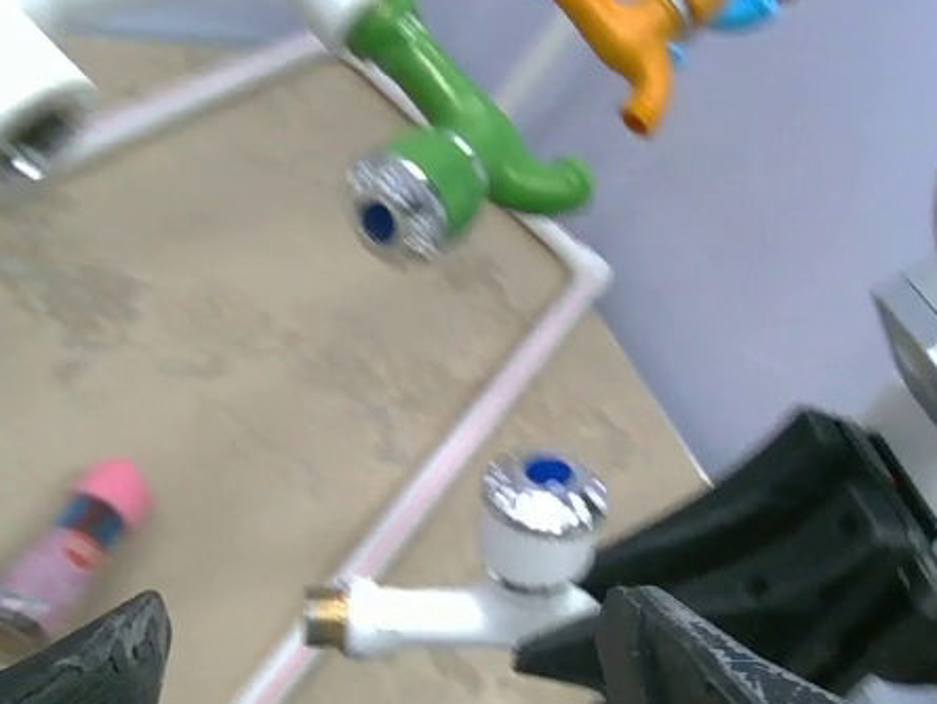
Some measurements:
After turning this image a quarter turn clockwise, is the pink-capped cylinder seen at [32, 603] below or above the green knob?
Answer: Above
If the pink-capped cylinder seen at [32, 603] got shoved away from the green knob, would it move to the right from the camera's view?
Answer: No
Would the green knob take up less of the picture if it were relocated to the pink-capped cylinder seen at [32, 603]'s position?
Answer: Yes
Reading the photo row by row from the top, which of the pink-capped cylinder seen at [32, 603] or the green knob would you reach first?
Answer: The green knob
